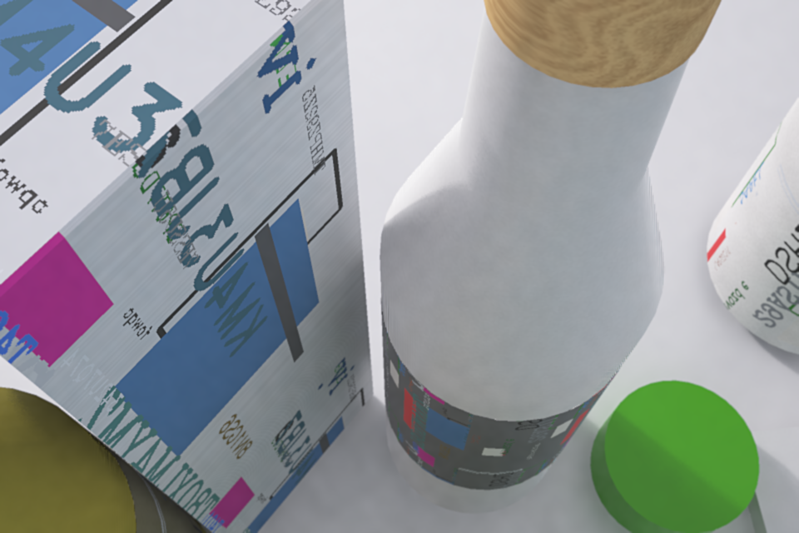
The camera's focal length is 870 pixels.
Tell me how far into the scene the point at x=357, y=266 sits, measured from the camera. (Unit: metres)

About 0.214 m.

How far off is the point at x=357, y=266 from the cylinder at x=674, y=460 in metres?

About 0.135 m.

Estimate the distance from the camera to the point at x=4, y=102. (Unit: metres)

About 0.119 m.

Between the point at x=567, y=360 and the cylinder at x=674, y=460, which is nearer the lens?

The point at x=567, y=360.

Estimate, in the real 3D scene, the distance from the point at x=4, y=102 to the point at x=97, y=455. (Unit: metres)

About 0.086 m.

